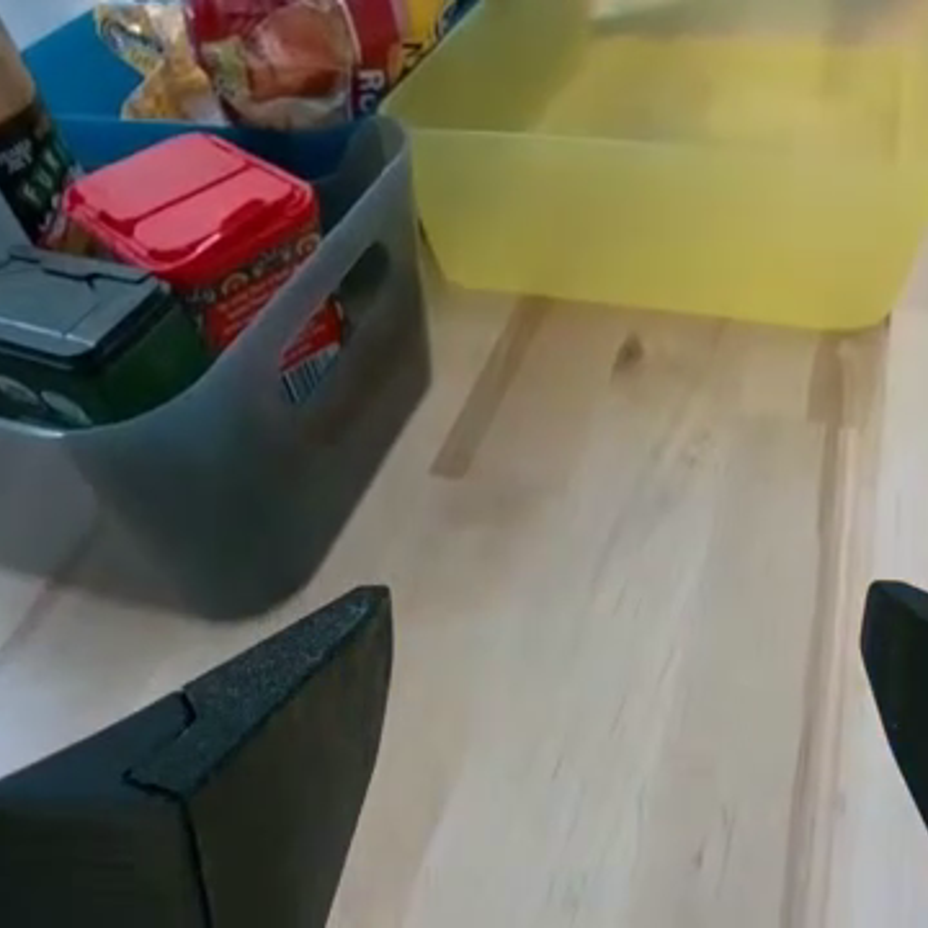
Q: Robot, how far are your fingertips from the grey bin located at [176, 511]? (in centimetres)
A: Measured at the fingertips, my distance to the grey bin located at [176, 511] is 12.6 cm.
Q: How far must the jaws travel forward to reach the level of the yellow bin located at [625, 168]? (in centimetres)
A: Ignoring sideways offset, the yellow bin located at [625, 168] is ahead of the fingertips along the tool axis by 17.4 cm.
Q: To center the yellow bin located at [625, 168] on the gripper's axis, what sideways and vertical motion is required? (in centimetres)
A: The in-plane displacement from the gripper axis to the yellow bin located at [625, 168] amounts to 1.1 cm right and 5.6 cm up.
